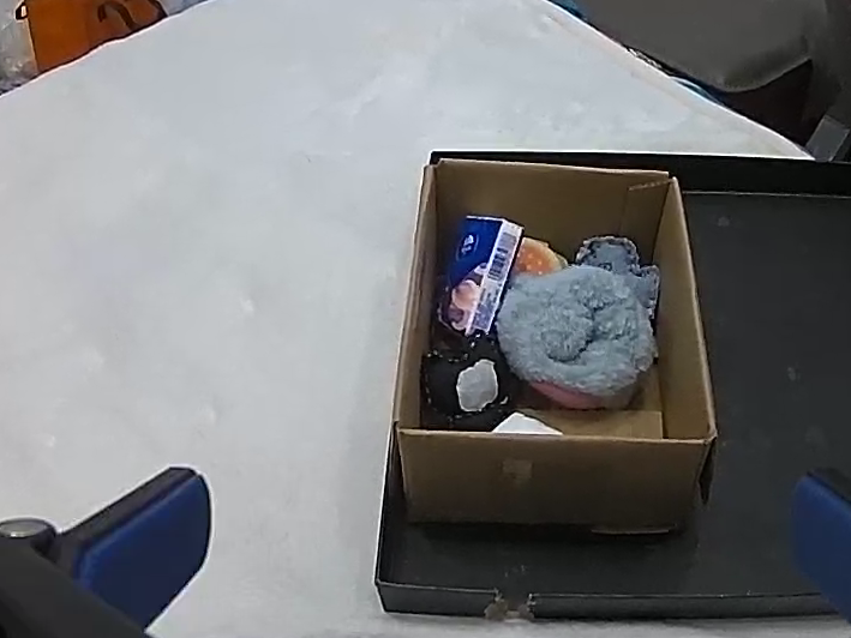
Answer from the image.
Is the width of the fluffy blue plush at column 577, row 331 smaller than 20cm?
Yes.
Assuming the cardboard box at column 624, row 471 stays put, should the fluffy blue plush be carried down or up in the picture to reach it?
Down.
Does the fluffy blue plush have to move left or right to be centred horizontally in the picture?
Left.
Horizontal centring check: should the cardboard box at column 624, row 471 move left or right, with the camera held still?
Left.
